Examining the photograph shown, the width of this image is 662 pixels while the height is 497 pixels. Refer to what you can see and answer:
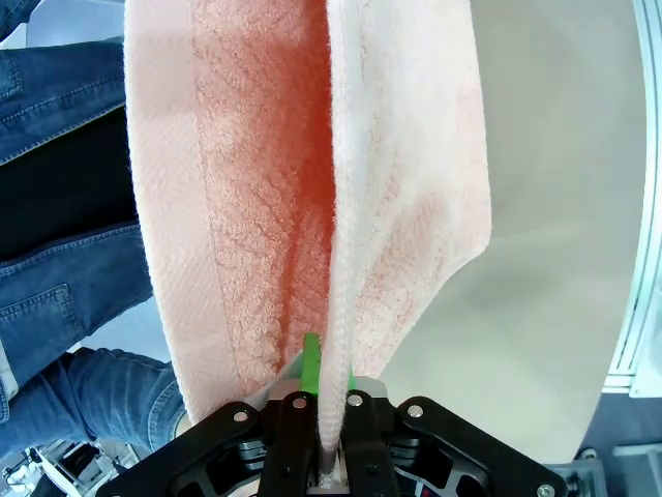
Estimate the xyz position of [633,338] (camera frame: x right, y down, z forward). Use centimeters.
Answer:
(59.0, 16.3, 54.9)

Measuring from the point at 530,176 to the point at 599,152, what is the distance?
103 mm

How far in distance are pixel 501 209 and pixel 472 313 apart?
0.16 meters

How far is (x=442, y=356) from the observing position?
0.55m

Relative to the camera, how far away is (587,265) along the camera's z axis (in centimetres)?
42.8

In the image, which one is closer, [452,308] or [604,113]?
[604,113]

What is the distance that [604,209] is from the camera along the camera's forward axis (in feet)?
1.30

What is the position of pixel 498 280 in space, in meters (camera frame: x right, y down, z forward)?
(0.231, 0.035, 0.484)

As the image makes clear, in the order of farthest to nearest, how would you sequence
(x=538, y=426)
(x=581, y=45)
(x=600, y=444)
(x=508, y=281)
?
(x=600, y=444) > (x=538, y=426) > (x=508, y=281) > (x=581, y=45)

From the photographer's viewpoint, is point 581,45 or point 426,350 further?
point 426,350

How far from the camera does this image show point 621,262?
1.332ft

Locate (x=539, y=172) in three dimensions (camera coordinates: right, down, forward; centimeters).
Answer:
(26.5, -10.4, 41.9)

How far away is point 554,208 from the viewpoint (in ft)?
1.39

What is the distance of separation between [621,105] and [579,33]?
10.4cm

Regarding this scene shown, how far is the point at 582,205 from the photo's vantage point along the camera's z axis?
0.41 metres

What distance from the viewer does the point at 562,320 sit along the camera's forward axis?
0.46 meters

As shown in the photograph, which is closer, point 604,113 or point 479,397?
point 604,113

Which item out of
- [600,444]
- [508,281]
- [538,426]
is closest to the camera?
[508,281]

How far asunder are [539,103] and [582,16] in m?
0.14

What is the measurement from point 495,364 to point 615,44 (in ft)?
1.61

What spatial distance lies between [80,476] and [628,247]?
437.4 cm

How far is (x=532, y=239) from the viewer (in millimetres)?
449

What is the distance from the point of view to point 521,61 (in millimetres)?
381
